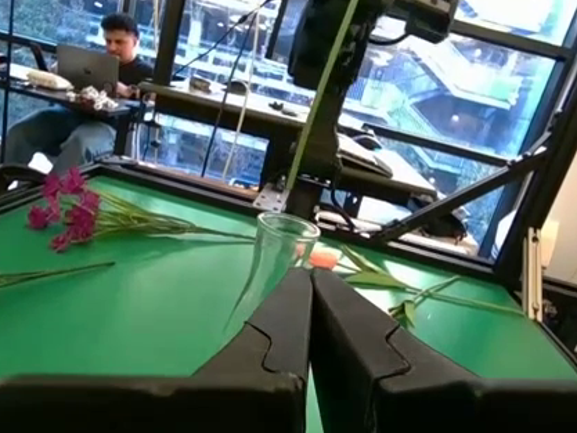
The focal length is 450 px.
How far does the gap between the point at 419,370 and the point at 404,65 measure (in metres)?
3.779

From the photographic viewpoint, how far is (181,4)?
3.746 ft

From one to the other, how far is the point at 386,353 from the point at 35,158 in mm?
3131

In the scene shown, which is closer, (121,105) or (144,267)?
(144,267)

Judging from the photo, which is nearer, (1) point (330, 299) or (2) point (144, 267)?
(1) point (330, 299)

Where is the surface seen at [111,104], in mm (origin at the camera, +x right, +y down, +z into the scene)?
(-860, -544, 2126)

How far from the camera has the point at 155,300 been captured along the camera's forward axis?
0.458m

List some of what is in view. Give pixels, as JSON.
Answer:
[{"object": "green-stemmed flower", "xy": [316, 100]}]

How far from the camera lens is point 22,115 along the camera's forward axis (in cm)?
253.3

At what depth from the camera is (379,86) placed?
3.585 metres

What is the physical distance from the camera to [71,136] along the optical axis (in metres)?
2.531

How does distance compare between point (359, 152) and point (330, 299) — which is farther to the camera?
point (359, 152)

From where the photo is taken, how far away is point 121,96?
248.1 cm

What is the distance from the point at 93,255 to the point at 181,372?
21.3 centimetres

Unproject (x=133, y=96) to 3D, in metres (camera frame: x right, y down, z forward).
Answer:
(-0.896, -0.696, 2.539)

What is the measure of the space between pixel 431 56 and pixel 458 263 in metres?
3.096

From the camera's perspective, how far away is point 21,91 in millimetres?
2019

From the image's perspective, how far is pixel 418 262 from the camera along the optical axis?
0.796m
